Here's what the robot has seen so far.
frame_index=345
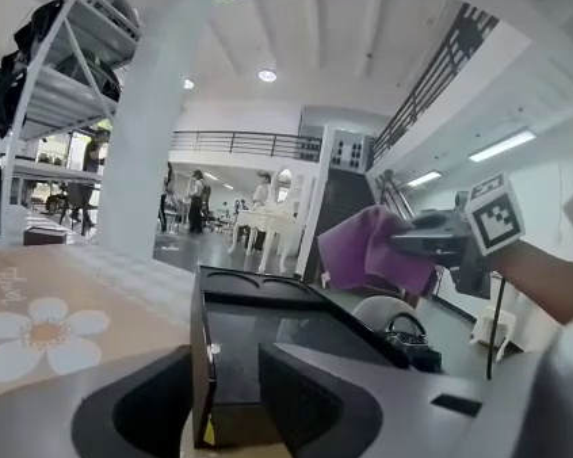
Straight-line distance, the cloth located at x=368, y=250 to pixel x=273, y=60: 5.92 m.
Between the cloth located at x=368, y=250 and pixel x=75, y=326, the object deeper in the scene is the cloth located at x=368, y=250.
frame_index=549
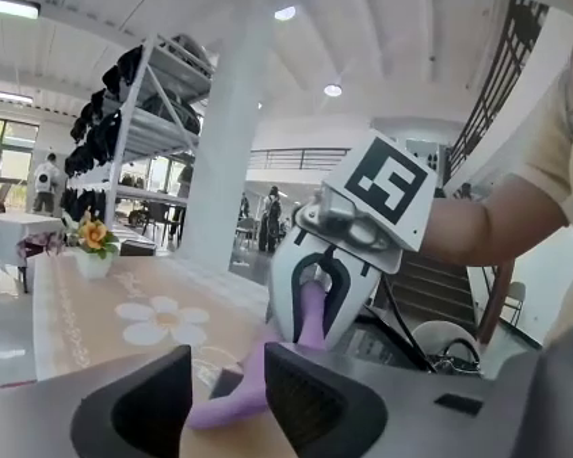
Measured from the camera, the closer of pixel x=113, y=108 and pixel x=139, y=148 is pixel x=113, y=108.
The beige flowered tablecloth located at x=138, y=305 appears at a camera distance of 0.31 m.
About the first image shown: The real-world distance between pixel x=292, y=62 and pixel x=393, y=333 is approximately 5.89 m.
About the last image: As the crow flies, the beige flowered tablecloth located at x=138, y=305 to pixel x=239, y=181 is 0.97 m.
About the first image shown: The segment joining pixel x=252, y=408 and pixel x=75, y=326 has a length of 0.25 m.
